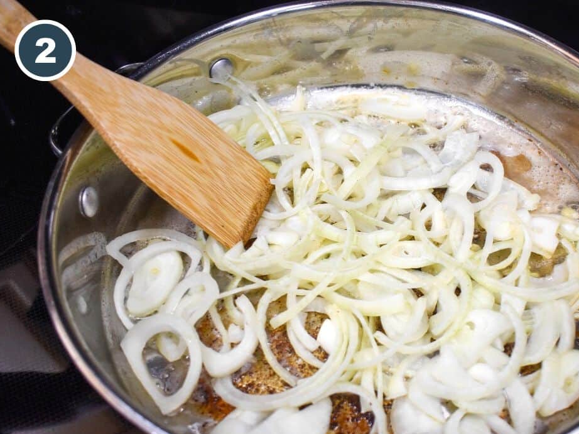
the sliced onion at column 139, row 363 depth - 0.419 m
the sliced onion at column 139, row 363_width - 0.046 m
